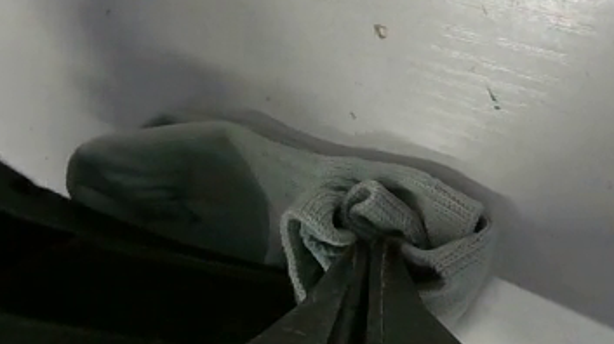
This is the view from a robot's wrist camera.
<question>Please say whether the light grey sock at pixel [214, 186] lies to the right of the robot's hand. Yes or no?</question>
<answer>no</answer>
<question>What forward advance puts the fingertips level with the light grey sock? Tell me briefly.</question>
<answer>Approximately 3cm.</answer>
